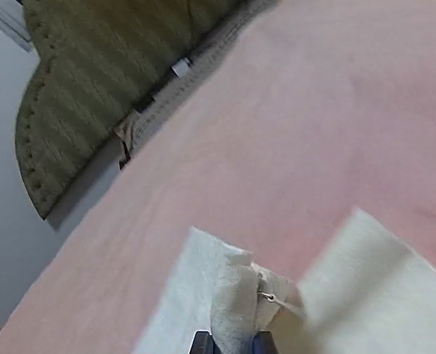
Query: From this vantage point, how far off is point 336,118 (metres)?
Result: 0.362 metres
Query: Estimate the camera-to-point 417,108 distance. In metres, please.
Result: 0.289 metres
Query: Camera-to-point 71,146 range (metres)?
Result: 1.450 metres
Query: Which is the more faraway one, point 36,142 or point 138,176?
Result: Point 36,142
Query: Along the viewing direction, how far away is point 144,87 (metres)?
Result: 1.456 metres
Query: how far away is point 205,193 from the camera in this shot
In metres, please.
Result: 0.455 metres
